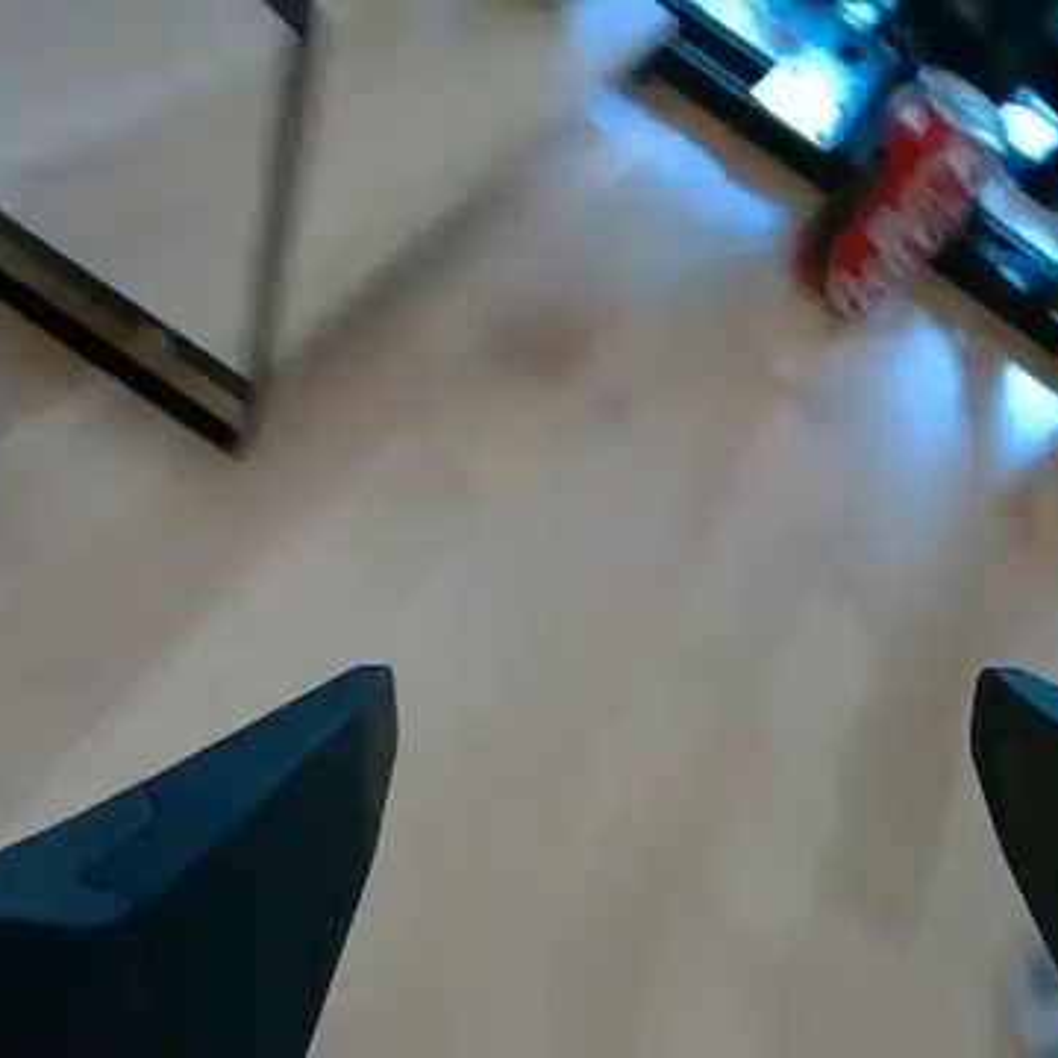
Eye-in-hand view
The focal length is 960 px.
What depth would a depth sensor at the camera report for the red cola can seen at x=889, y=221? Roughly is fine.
Close to 50 centimeters.

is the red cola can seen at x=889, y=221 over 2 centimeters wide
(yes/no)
Yes

